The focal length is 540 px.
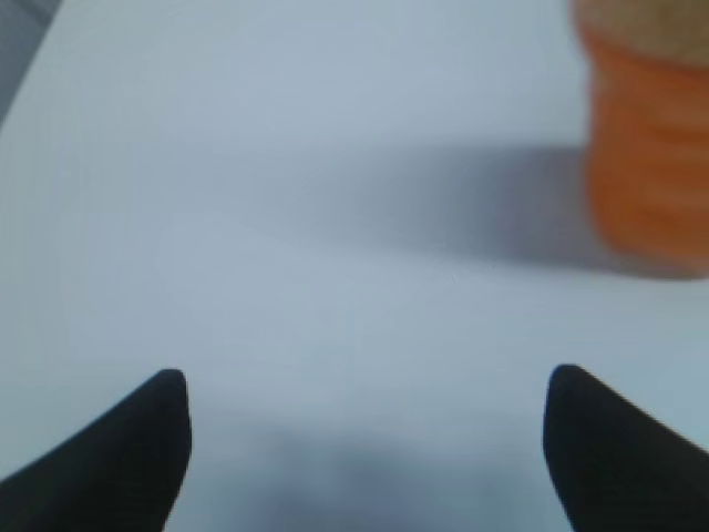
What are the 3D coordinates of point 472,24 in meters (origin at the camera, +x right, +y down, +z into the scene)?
(0.058, -0.109, 0.269)

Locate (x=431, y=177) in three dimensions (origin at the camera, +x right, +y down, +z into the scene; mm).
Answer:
(34, -31, 240)

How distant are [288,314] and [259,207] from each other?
0.200 feet

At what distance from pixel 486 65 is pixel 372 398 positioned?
160 mm

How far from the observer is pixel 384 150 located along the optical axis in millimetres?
256

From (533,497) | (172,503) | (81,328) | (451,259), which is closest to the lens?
(172,503)

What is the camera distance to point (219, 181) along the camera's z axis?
28.4 cm

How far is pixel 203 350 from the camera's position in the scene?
241 mm

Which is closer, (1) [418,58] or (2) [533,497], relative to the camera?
(2) [533,497]

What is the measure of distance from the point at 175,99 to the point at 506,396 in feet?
0.83

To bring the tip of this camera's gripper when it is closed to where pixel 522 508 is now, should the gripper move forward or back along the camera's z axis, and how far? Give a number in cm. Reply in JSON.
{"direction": "forward", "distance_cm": 5.3}

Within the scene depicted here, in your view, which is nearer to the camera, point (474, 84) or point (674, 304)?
point (674, 304)

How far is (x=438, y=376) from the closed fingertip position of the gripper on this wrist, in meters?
0.09

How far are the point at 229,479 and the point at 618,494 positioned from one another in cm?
15.9

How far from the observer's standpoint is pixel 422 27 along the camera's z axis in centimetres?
28.1

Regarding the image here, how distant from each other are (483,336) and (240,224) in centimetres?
13.0

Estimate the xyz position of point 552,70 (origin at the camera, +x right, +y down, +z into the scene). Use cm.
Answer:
(8.7, -7.8, 24.1)

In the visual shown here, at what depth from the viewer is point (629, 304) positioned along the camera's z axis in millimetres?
188

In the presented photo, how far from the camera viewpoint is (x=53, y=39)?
0.41 metres

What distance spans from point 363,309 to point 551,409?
0.11 m

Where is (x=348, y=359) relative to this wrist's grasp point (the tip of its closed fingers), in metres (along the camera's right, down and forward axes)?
(-0.005, 0.009, 0.095)

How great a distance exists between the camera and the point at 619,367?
7.10 inches

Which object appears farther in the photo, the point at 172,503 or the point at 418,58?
the point at 418,58

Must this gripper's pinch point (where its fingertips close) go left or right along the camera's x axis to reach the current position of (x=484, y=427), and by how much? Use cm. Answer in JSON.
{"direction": "right", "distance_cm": 4.2}

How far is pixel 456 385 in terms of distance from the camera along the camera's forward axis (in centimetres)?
19.6

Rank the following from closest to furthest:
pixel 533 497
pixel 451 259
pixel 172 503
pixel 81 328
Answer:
1. pixel 172 503
2. pixel 533 497
3. pixel 451 259
4. pixel 81 328

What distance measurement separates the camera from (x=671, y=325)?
0.594 feet
